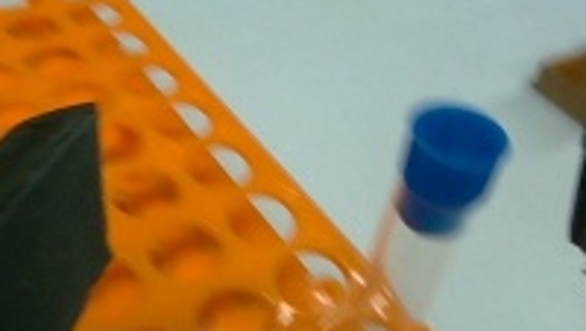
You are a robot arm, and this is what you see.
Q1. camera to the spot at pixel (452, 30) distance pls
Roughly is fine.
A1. Around 362mm.

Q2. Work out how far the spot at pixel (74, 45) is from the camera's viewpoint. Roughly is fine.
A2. The camera is 215mm from the spot at pixel (74, 45).

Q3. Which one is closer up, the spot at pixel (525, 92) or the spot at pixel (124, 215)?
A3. Going with the spot at pixel (124, 215).

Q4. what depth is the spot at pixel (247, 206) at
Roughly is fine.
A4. Around 177mm.

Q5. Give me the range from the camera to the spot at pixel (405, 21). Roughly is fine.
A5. The camera is 361mm from the spot at pixel (405, 21).

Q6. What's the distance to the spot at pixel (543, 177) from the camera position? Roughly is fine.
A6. The camera is 279mm from the spot at pixel (543, 177).

